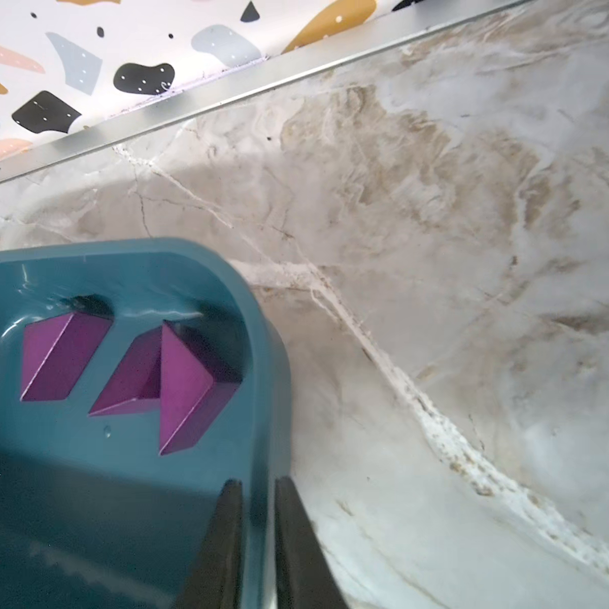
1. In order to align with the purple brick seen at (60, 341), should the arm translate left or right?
left
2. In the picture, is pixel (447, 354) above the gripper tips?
Yes.
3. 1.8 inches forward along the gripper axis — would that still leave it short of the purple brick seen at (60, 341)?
Yes.
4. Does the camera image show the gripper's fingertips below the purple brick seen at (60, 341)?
Yes.
